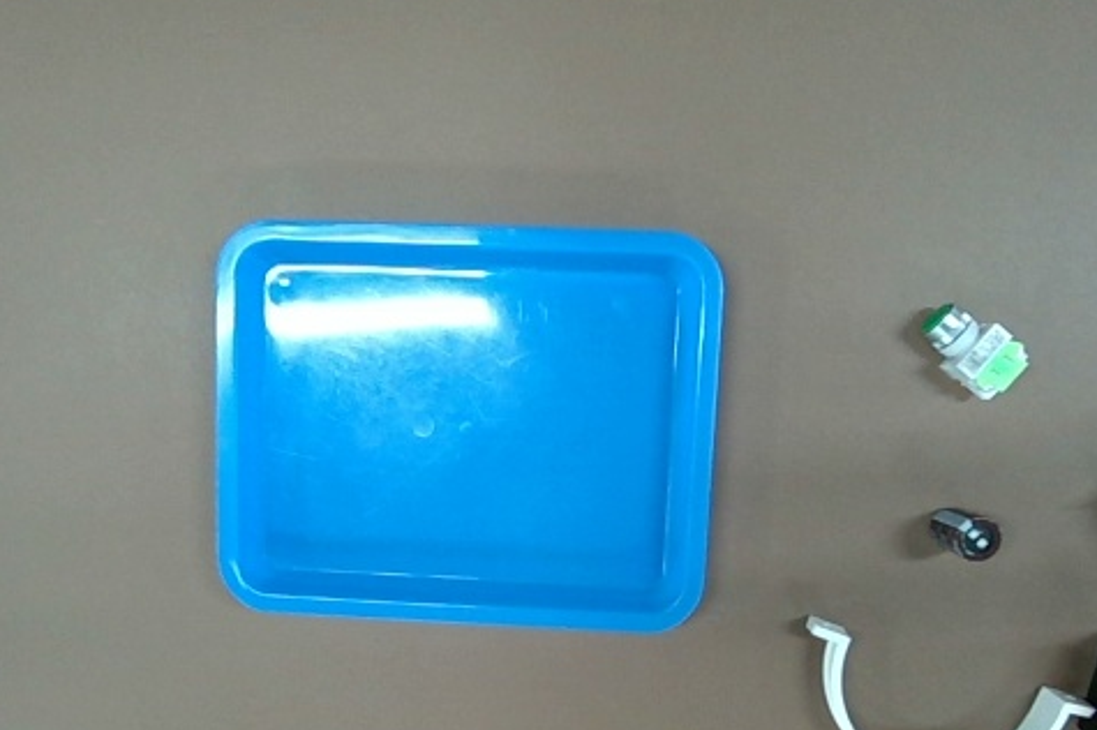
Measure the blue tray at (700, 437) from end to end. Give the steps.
Actual span ≈ 33.3 cm
Edge pixels: (215, 417), (714, 434)
Span in the image = sqrt((714 - 215)^2 + (434 - 417)^2) = 499 px
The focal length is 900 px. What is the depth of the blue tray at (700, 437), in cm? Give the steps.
Depth = focal length * actual span / span in the image = 900 * 33.3 / 499 = 60.1 cm
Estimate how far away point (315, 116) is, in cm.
59.8
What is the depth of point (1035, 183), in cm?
57.8
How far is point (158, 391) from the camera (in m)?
0.629
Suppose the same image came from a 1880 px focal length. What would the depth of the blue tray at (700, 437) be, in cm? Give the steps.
Depth = focal length * actual span / span in the image = 1880 * 33.3 / 499 = 125.5 cm
